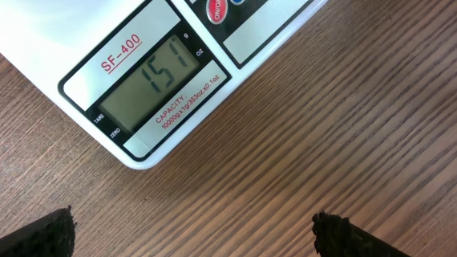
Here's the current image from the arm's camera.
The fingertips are 2.6 inches off the table.
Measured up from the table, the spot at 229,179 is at 0.0 inches.
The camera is 6.1 inches above the table.
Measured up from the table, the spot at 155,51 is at 0.8 inches.
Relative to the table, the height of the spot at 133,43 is 0.9 inches.
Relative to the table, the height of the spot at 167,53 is 0.8 inches.
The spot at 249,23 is 0.7 inches above the table.
